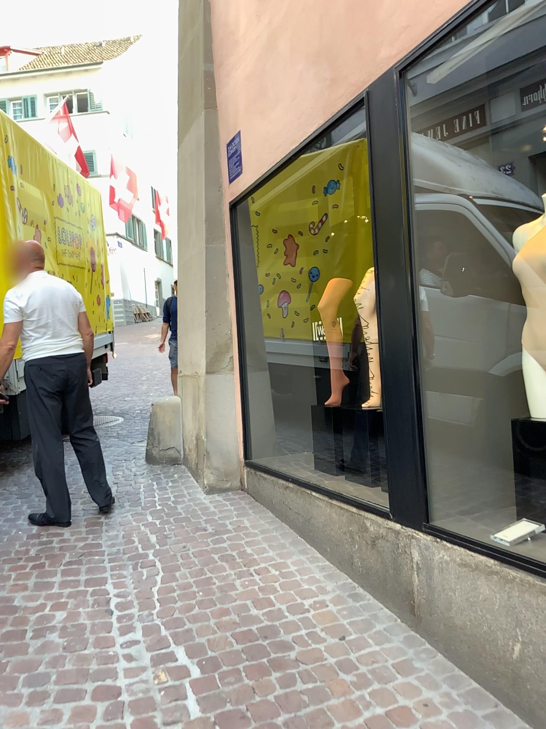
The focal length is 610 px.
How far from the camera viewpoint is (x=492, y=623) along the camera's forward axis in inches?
79.7

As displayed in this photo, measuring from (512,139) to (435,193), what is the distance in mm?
443

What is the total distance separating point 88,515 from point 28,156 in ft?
9.73

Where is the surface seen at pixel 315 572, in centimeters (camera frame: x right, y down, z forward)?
(20, 102, 294)

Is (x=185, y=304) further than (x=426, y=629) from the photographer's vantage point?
Yes

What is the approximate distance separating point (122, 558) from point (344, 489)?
3.96 feet

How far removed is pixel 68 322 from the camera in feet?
11.9

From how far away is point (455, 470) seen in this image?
243cm

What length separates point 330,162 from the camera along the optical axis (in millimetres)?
3486

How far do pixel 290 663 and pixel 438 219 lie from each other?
1800 millimetres

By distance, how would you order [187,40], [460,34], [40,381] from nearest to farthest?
[460,34] → [40,381] → [187,40]

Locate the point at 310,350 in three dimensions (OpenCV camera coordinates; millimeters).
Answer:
(252, -85, 4266)

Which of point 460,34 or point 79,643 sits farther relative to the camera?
point 79,643

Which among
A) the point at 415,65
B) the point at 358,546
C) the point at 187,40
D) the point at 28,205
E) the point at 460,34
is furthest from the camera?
the point at 28,205

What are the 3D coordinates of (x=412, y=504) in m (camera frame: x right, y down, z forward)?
(0.55, 0.56, 2.41)

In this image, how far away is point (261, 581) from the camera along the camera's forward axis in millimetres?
2873

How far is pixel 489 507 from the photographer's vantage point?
2473 millimetres

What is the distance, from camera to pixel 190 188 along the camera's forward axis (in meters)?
4.32

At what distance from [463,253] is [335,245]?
5.10 feet

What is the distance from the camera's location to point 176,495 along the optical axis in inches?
161

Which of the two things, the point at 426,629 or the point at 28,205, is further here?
the point at 28,205

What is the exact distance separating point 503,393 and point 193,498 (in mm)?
2230

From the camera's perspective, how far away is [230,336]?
13.8 ft
